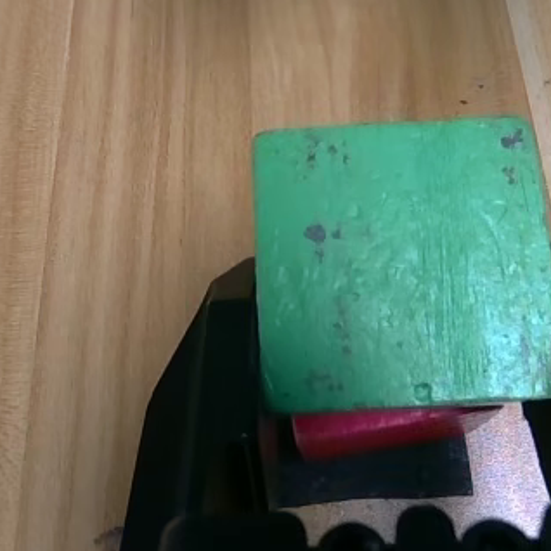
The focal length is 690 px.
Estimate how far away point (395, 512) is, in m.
0.155
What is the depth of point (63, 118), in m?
0.204
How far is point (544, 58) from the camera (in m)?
0.205
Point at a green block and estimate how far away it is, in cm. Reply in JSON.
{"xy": [409, 290], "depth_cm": 9.6}
